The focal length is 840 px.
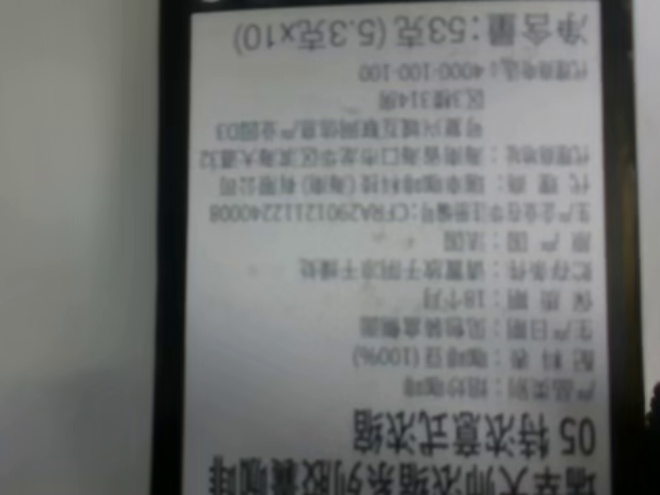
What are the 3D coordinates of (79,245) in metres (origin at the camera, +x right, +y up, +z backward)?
(-0.045, 0.000, -0.151)

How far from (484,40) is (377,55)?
0.014 metres

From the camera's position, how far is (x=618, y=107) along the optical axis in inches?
4.42

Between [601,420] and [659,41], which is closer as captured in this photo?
[601,420]

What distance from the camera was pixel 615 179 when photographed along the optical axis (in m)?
0.111

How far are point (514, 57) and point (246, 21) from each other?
0.037 m

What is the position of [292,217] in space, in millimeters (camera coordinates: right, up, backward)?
(-5, 4, -113)

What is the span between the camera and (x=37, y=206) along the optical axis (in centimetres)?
15.1

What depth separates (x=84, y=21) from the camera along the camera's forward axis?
0.154 m

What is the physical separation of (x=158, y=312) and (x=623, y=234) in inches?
2.48

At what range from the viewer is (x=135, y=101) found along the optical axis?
6.01 inches

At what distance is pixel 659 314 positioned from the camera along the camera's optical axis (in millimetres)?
148

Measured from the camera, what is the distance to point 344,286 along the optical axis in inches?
4.39

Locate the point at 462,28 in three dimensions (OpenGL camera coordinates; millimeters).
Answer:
(18, 29, -113)

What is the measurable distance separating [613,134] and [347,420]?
0.168 feet

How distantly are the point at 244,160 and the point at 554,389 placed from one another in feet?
0.167

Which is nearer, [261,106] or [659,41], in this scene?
[261,106]

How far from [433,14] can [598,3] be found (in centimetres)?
2.2

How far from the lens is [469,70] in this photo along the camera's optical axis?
4.44 inches

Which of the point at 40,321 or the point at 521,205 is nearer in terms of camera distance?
the point at 521,205

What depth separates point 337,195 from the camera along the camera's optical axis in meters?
0.113
